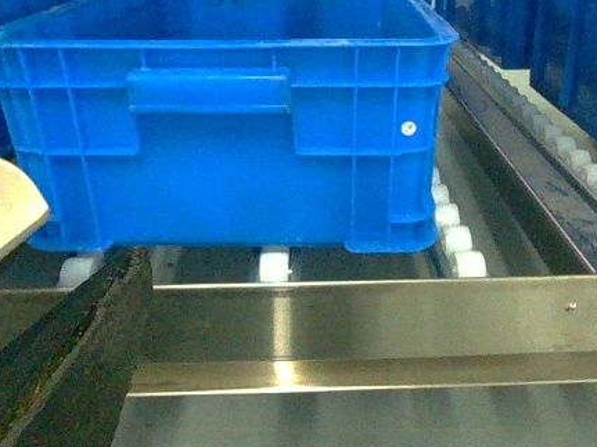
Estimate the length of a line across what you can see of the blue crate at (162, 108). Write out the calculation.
Actual size: about 29.6 cm
Endpoints: (4, 108), (436, 110)
Size in the image = sqrt((436 - 4)^2 + (110 - 108)^2) = 432 px
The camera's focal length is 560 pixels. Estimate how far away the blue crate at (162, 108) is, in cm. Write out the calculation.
Depth = focal length * actual size / size in the image = 560 * 29.6 / 432 = 38.4 cm
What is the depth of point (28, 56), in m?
0.357
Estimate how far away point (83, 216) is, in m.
0.408
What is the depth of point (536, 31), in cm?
76.2
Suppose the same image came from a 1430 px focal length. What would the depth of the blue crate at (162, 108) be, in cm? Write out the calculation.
Depth = focal length * actual size / size in the image = 1430 * 29.6 / 432 = 98.0 cm
